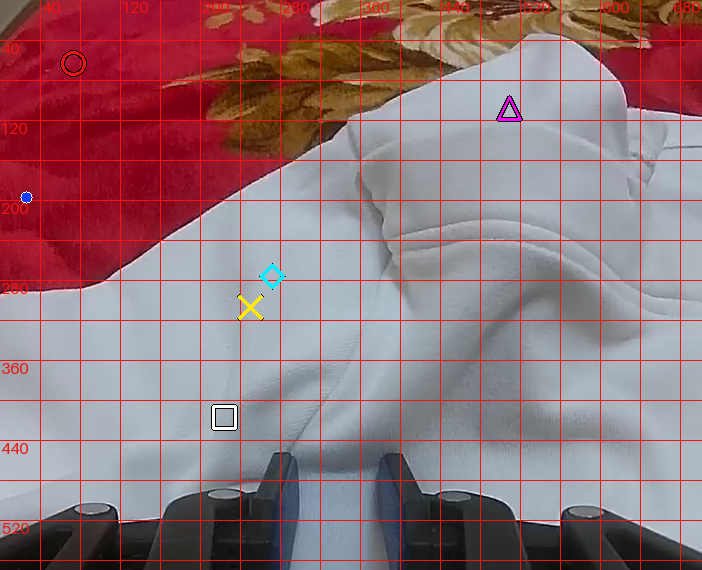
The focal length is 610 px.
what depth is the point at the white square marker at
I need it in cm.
15.4
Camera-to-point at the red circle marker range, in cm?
33.0
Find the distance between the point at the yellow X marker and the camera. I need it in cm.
17.5
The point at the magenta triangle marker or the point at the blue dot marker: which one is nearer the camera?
point at the magenta triangle marker
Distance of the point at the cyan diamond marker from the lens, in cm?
18.1
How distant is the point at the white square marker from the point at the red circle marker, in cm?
28.2
